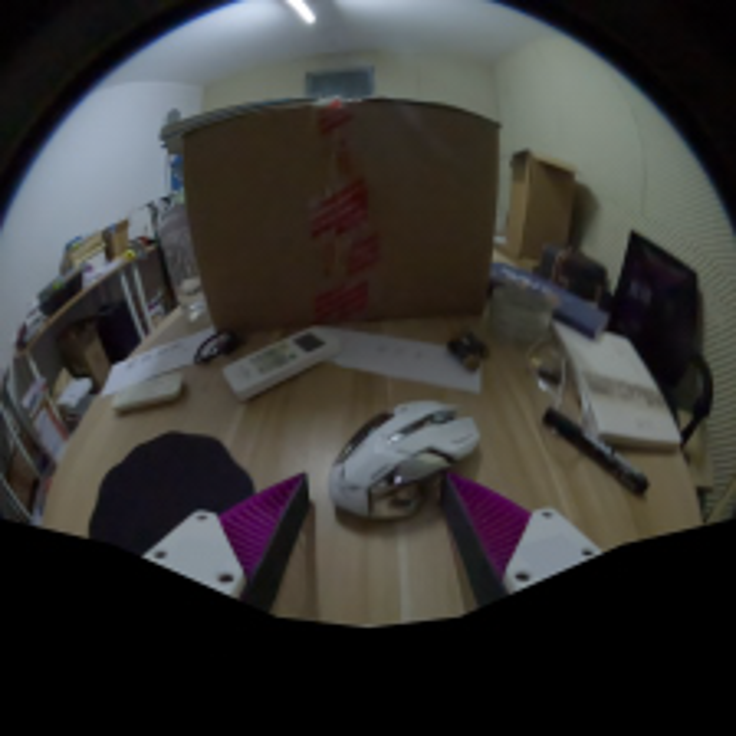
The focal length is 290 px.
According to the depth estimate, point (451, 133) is 25cm from the camera.
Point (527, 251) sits 166cm from the camera.
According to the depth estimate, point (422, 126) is 24cm from the camera.
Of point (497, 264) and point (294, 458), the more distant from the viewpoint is point (497, 264).
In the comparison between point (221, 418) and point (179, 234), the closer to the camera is point (221, 418).
